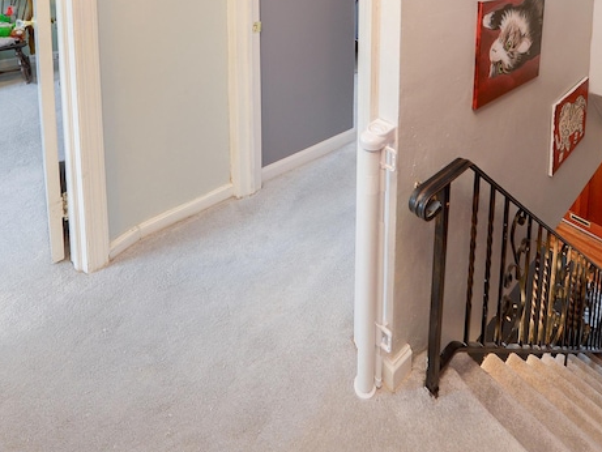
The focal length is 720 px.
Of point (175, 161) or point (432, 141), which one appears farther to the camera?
point (175, 161)

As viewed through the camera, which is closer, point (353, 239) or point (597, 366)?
point (353, 239)

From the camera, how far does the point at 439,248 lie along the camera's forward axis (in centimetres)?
203

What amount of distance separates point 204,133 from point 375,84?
59.2 inches

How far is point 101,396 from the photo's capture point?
6.93 feet

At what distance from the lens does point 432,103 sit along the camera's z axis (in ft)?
6.70

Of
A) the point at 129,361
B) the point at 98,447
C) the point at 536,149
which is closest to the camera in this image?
the point at 98,447

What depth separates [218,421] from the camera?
2016 millimetres

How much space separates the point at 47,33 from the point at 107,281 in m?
0.95

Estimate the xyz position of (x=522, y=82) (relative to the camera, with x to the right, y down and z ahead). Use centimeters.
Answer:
(81, -53, 265)

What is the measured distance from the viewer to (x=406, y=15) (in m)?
1.82

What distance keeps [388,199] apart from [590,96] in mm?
2027

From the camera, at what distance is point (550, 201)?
11.2ft

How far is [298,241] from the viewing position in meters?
3.11

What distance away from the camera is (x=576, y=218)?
716 centimetres

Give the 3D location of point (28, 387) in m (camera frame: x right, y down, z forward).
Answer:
(-0.82, 0.49, 2.14)

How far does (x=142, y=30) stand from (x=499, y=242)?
1.68m

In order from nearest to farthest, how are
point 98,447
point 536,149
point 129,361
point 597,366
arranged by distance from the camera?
point 98,447 < point 129,361 < point 536,149 < point 597,366

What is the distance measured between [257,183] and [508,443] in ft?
6.65

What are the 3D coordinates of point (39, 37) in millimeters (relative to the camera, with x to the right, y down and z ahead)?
(-941, -680, 2549)

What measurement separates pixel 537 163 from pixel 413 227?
118 centimetres

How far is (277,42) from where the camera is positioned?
3580 mm

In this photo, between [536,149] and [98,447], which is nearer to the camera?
[98,447]
